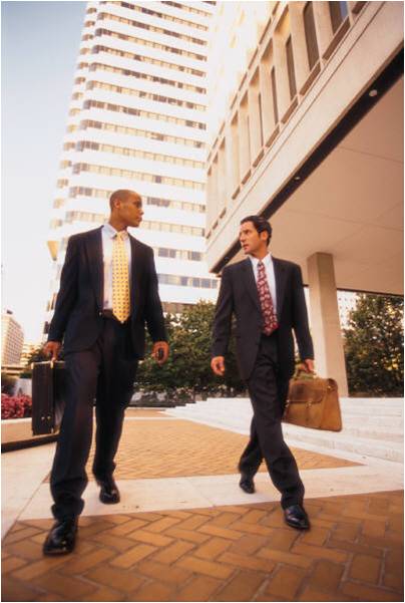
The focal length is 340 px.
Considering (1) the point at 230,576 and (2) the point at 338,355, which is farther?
(2) the point at 338,355

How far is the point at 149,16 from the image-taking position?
5262 centimetres

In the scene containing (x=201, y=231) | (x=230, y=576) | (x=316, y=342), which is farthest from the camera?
(x=201, y=231)

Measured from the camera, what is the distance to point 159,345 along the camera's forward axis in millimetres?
2535

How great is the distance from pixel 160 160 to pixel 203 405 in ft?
134

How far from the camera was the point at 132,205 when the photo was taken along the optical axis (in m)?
2.50

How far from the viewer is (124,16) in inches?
2010

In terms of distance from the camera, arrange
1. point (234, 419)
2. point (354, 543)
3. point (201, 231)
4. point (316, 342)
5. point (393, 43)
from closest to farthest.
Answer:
point (354, 543) → point (393, 43) → point (234, 419) → point (316, 342) → point (201, 231)

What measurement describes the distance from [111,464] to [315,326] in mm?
9675

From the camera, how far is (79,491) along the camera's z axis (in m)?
1.81

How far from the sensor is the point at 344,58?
6070 millimetres

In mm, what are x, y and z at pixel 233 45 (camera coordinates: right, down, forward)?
(1282, -10717, 14102)

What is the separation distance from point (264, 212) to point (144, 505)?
26.8 feet

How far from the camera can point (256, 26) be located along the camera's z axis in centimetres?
1114

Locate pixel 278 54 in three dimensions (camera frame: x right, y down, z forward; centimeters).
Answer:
(214, -696, 950)

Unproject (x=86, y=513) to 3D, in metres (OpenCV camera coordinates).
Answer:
(-0.73, 1.34, 2.13)

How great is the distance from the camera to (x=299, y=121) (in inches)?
292

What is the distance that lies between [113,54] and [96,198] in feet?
78.2

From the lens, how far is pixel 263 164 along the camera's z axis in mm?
9133

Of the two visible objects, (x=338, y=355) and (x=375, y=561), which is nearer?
(x=375, y=561)

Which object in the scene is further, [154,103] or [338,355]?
[154,103]

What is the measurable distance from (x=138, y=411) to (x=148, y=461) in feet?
40.7

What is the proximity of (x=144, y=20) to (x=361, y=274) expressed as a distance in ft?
195
